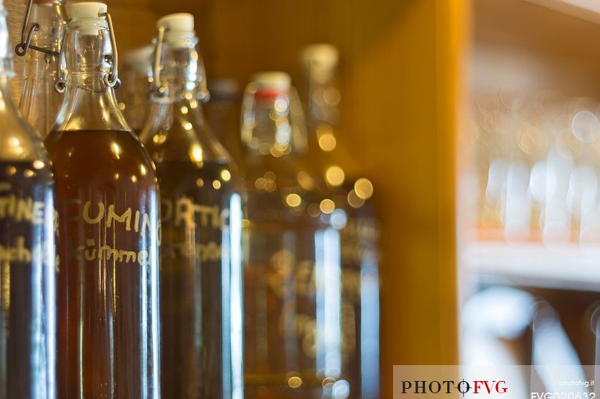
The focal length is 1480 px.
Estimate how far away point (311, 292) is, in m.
1.36
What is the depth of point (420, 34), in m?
1.43
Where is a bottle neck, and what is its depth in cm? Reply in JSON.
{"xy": [89, 82], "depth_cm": 111.2}
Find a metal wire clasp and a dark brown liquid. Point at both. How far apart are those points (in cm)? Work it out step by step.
Metal wire clasp: pixel (107, 75), depth ≈ 111.2 cm
Dark brown liquid: pixel (107, 283), depth ≈ 106.9 cm
Offset in the image plane ≈ 15.3 cm
Depth offset = 111.2 − 106.9 = 4.3 cm
Distance = √(offset in the image plane² + depth offset²) = √(15.3² + 4.3²) = 15.9 cm
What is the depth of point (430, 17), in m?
1.42
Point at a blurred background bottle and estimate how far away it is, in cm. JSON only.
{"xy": [3, 241], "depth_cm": 98.1}
